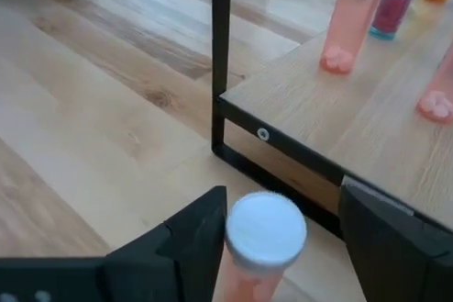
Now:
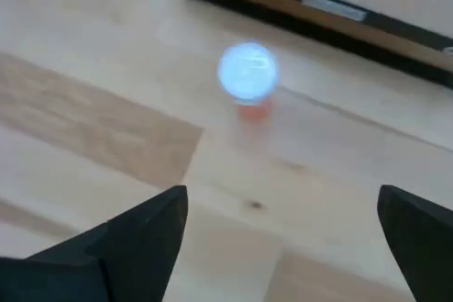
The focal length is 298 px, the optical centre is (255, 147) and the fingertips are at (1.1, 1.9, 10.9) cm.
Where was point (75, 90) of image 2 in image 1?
[45, 200]
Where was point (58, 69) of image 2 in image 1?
[46, 177]
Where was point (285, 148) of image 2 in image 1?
out of view
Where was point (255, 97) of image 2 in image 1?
[271, 265]
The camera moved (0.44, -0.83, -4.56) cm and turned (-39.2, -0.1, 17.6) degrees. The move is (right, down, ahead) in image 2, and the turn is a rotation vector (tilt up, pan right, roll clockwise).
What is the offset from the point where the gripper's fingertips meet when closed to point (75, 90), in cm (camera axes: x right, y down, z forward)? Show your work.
Match in image 1: (45, 200)
Lens distortion: small
Corrected for the turn = (45, 200) rotated by (39.2, 0.1, -17.6) degrees = (31, 55)
Shift in x = 31 − 75 = -44 px
Pixels from centre = 31 − 255 = -224 px
Depth = (focal length × move right − pixels from centre × move ahead) / shift = (298 × 0.44 − (-224) × (-4.56)) / (-44) = (131.12 − 1021.44) / (-44) = -890.32 / (-44) = 20.2 cm
Right of the camera = (x − centre x) × depth / focal length = (75 − 255) × 20.2 / 298 = -12.2 cm
Down from the camera = (y − centre y) × depth / focal length = (90 − 147) × 20.2 / 298 = -3.9 cm
From the fingertips = (right, down, depth) − fingertips = (-12.2, -3.9, 20.2) − (1.1, 1.9, 10.9) = (-13.3, -5.8, 9.3) cm
Would closing now pinch that exact spot? no
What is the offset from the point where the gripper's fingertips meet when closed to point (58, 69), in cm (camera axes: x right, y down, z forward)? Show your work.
Match in image 1: (46, 177)
Lens distortion: small
Corrected for the turn = (46, 177) rotated by (39.2, 0.1, -17.6) degrees = (13, 31)
Shift in x = 13 − 58 = -45 px
Pixels from centre = 13 − 255 = -242 px
Depth = (focal length × move right − pixels from centre × move ahead) / shift = (298 × 0.44 − (-242) × (-4.56)) / (-45) = (131.12 − 1103.52) / (-45) = -972.4 / (-45) = 21.6 cm
Right of the camera ≈ -14.5 cm
Down from the camera ≈ -5.7 cm
From the fingertips = (right, down, depth) − fingertips = (-14.5, -5.7, 21.6) − (1.1, 1.9, 10.9) = (-15.6, -7.6, 10.7) cm
Would closing now pinch that exact spot? no
